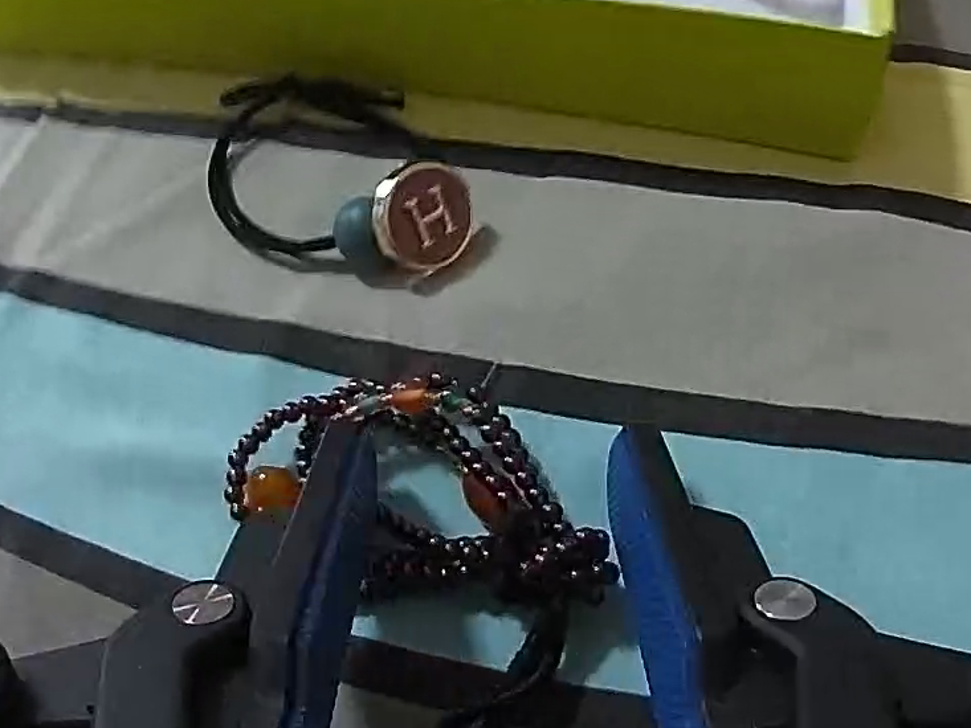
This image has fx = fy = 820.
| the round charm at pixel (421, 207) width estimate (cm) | 1.9 |
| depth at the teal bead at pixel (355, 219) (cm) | 14.9 |
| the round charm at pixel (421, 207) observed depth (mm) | 149 |
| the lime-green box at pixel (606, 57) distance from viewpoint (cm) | 15.6 |
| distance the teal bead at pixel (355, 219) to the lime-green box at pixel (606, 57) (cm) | 5.8 |
